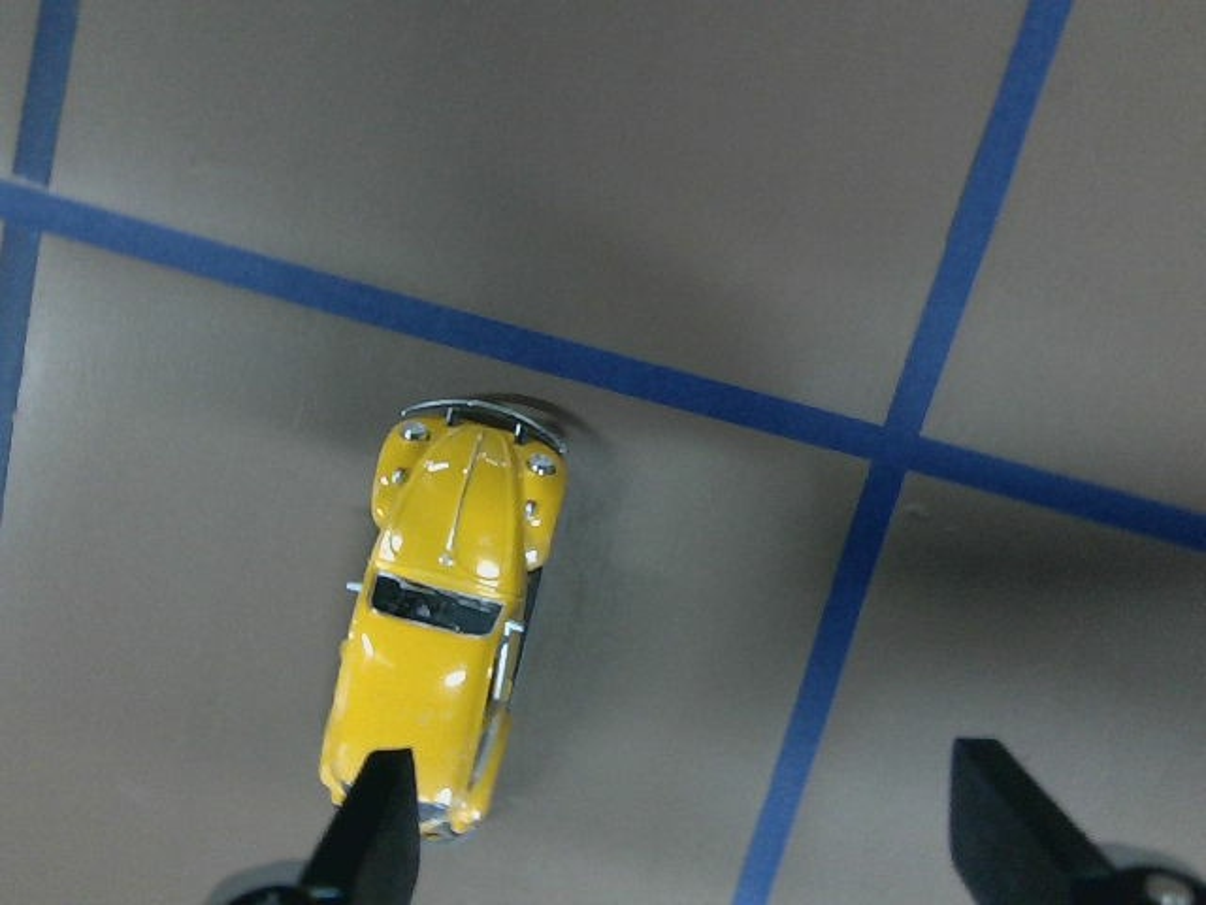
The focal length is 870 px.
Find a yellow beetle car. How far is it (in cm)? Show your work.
Location: (472, 472)
Edges: (357, 594), (524, 633)
Size in pixels = sqrt((524 - 357)^2 + (633 - 594)^2) = 171 px
True size: about 4.2 cm
Distance from the camera = focal length * true size / size in pixels = 870 * 4.2 / 171 = 21.4 cm
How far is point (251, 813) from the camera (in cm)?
26.2
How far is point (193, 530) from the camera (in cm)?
24.5
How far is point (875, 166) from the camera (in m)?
0.22
